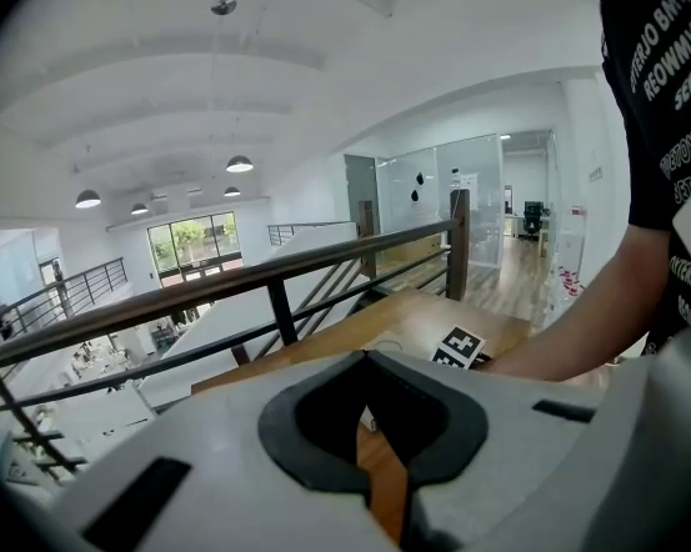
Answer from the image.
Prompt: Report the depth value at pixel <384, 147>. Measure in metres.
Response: 3.595 m

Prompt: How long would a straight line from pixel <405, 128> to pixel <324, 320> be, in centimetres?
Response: 350.5 cm

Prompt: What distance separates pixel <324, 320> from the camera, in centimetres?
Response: 253.6 cm

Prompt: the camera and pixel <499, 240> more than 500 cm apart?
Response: No

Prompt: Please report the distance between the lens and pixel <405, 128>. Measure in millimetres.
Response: 2676 mm

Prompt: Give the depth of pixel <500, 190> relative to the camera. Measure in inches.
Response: 98.8 in

